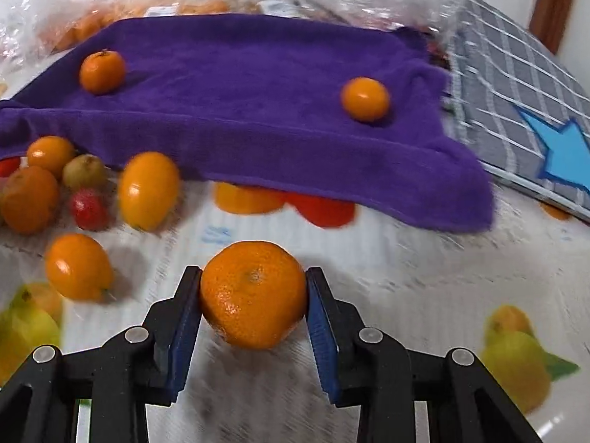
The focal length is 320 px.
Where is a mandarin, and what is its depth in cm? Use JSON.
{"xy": [253, 293], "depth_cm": 9.7}
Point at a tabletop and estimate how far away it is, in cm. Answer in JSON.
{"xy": [401, 287], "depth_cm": 13.6}
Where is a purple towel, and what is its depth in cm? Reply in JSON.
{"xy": [247, 103], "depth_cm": 23.4}
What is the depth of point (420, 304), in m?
0.13
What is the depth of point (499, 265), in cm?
13.7
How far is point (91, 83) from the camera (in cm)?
23.4
